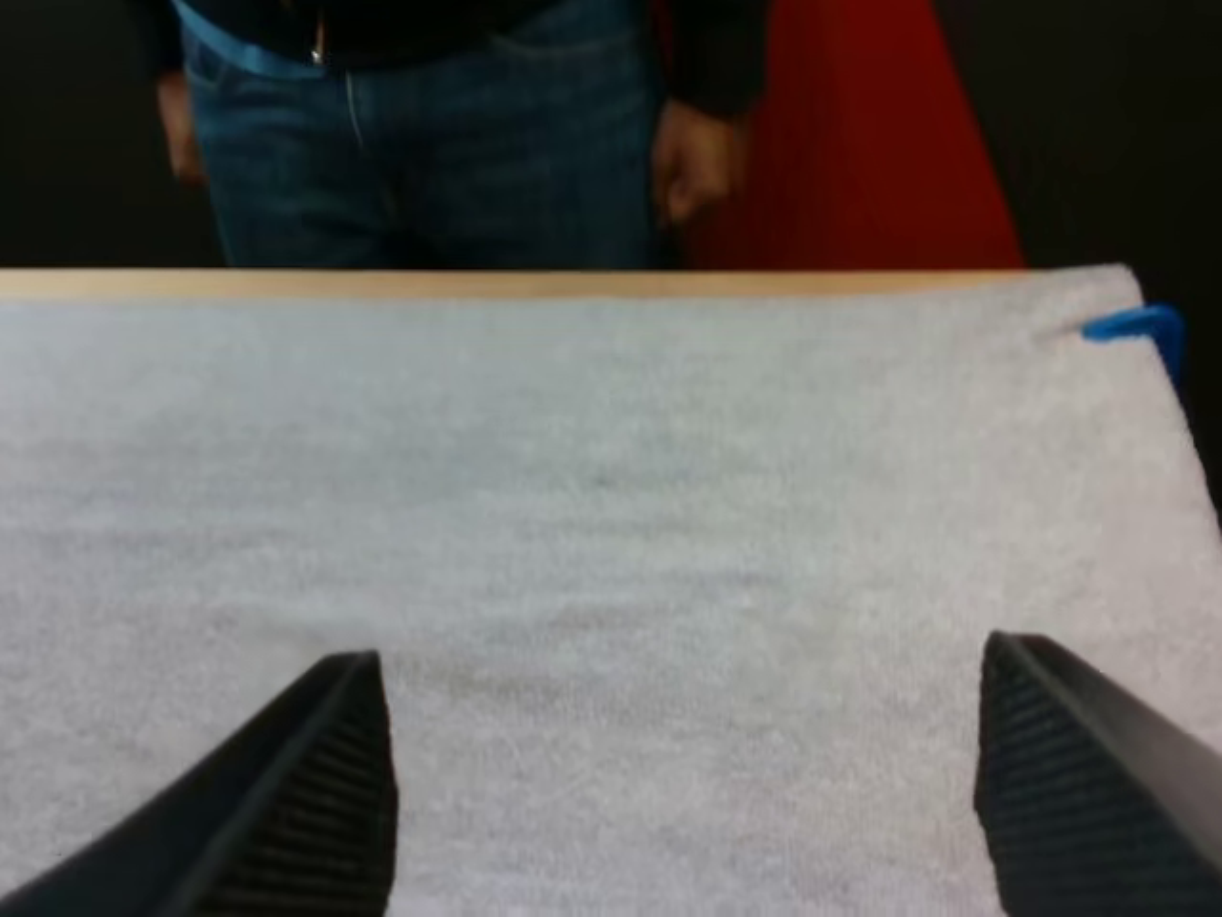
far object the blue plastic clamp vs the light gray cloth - The blue plastic clamp
